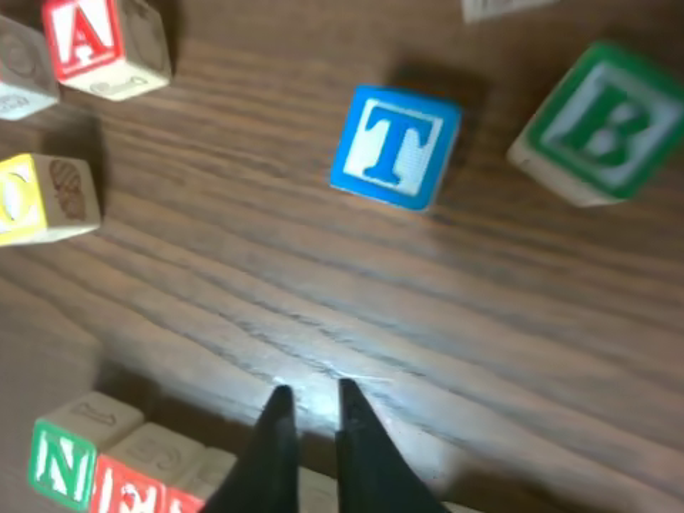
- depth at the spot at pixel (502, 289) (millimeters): 158
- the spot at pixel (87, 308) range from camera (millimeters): 195
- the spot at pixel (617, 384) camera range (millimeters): 153
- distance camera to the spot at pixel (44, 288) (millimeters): 200
